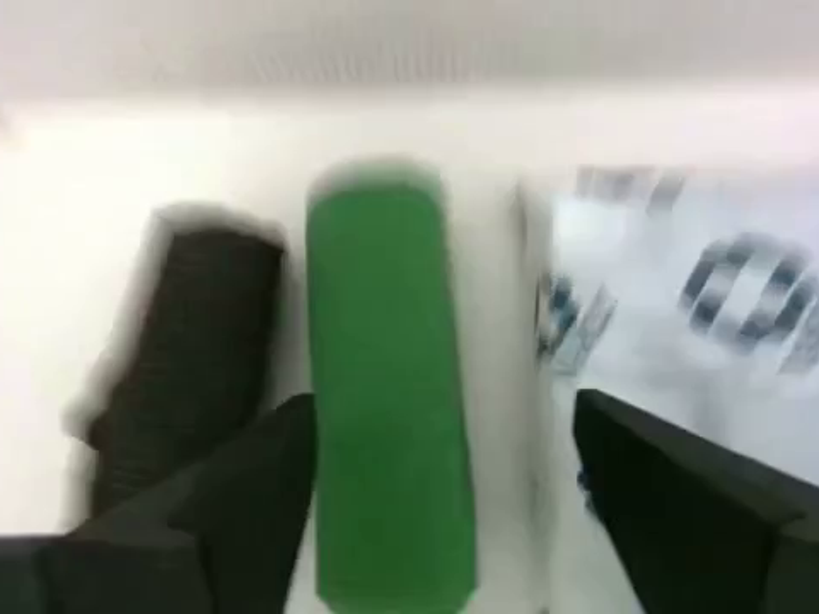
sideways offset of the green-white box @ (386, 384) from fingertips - Left by 1 centimeter.
